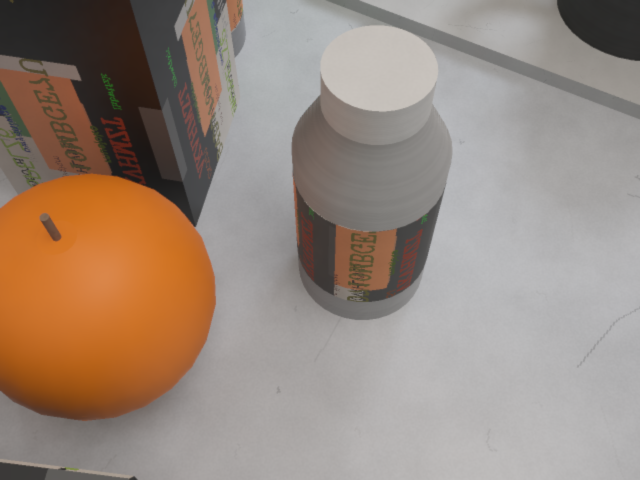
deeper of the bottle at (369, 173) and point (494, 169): point (494, 169)
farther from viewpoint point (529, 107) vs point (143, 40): point (529, 107)
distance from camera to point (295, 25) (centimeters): 33
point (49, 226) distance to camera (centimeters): 18
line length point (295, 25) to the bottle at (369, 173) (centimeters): 17
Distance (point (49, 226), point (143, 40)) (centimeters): 6
